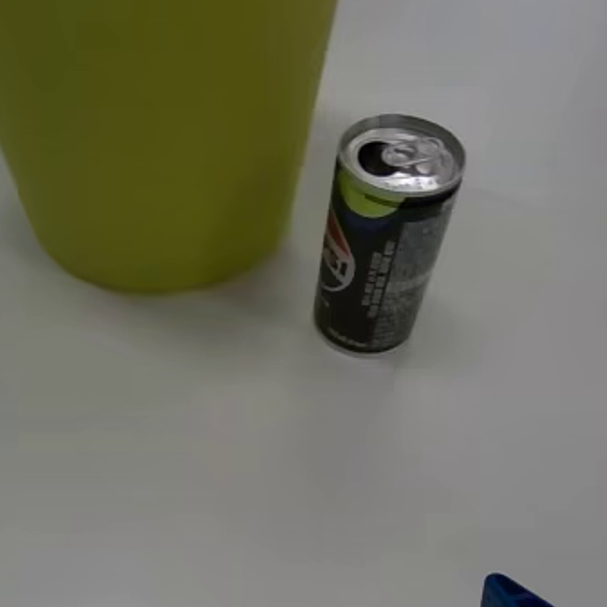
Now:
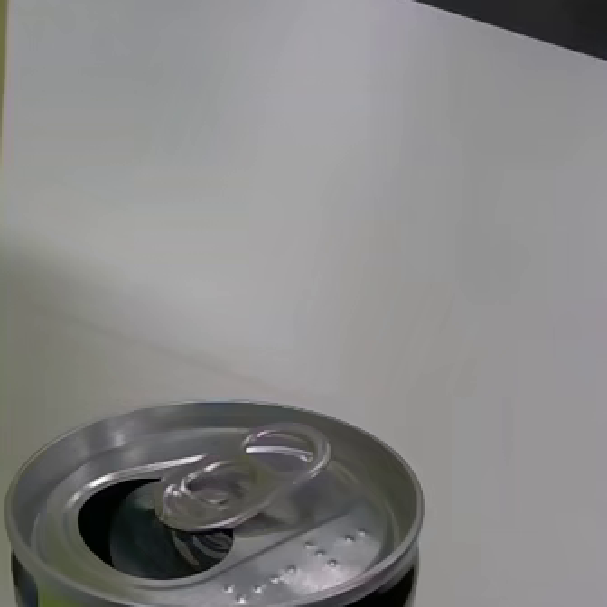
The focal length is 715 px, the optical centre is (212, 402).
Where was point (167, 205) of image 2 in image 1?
[410, 65]
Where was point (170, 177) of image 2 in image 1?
[412, 44]
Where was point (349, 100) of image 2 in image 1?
out of view
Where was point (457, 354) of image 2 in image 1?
out of view
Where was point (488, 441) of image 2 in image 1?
out of view
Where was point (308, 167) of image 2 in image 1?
[530, 27]
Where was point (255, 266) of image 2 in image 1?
[483, 109]
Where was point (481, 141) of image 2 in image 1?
out of view
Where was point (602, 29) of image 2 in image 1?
out of view
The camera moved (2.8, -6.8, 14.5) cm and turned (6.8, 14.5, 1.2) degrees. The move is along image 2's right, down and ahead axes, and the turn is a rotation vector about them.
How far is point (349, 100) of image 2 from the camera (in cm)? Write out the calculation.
Match in image 1: out of view, so can't triangulate
Depth ~ 53.1 cm
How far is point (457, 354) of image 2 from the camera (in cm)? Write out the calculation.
Match in image 1: out of view, so can't triangulate
Depth ~ 35.6 cm
